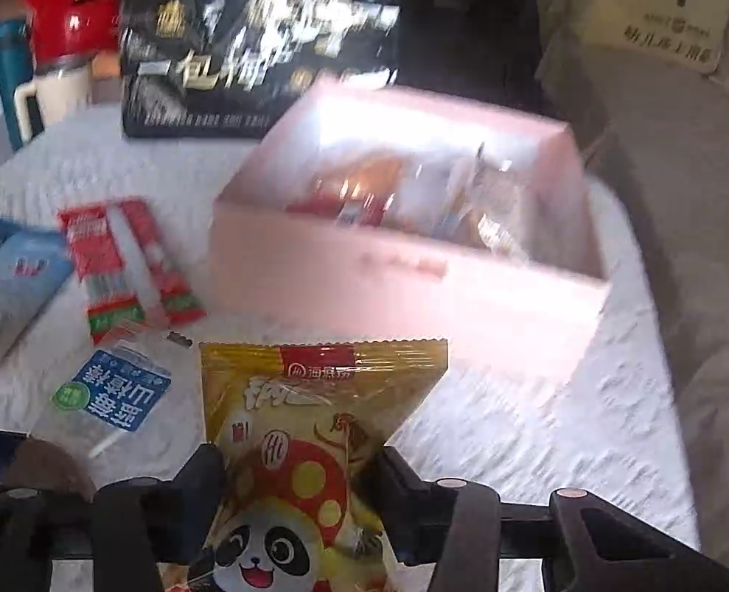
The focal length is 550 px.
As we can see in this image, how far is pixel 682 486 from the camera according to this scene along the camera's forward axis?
233 millimetres

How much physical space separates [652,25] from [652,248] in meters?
1.185

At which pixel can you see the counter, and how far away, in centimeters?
[511,425], 25.5 centimeters

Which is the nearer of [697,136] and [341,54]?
[341,54]

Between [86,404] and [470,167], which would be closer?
[86,404]

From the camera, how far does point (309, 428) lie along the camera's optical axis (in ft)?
0.395

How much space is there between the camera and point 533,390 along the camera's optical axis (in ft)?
0.901

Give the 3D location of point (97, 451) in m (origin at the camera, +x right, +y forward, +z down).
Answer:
(-0.119, 0.219, 0.070)

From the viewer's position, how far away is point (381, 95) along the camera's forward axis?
0.396 metres

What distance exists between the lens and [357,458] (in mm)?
117

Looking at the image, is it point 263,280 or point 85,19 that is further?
point 85,19

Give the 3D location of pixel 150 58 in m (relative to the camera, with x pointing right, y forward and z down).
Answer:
(-0.176, 0.415, -0.207)

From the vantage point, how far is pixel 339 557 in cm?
10.7

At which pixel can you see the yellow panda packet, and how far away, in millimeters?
[308, 477], 113 millimeters

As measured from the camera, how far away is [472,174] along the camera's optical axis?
38.6cm

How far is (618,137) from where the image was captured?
903mm

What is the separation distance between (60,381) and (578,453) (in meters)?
0.261

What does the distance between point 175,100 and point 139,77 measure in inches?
1.56

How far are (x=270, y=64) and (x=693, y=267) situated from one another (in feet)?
1.684

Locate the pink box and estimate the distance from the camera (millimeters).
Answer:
[407,271], 258 millimeters
